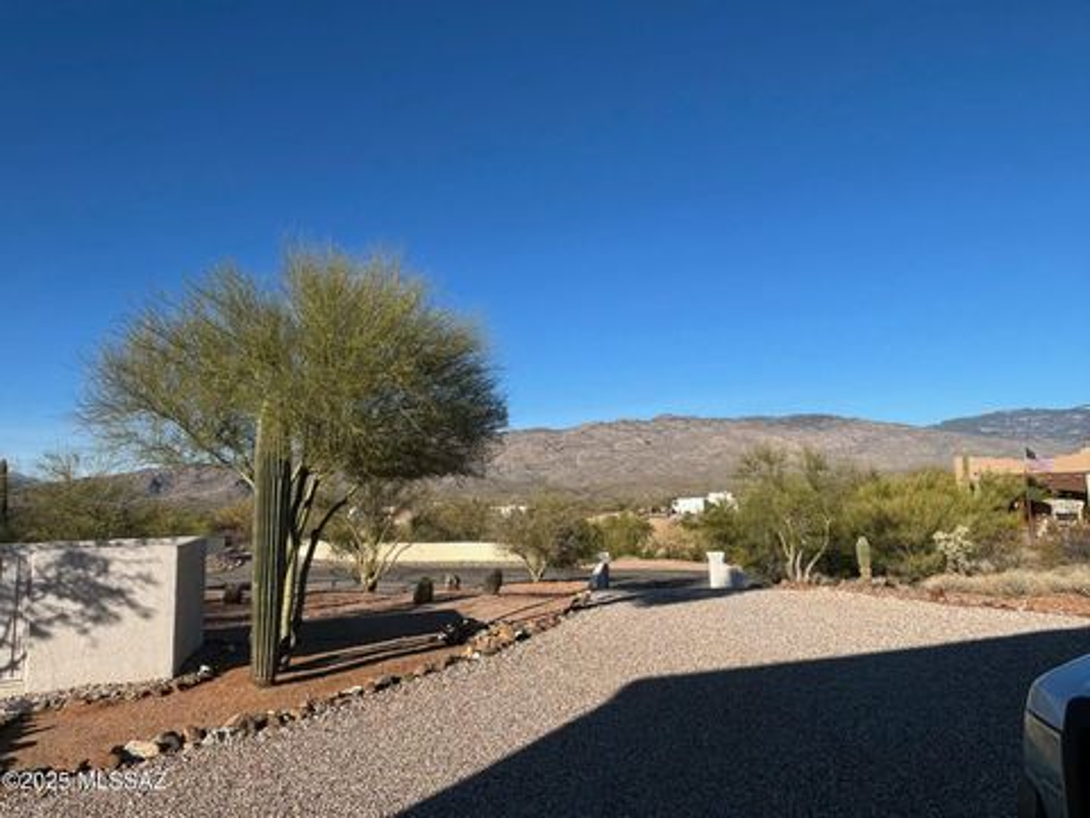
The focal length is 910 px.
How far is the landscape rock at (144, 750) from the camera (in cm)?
851.6
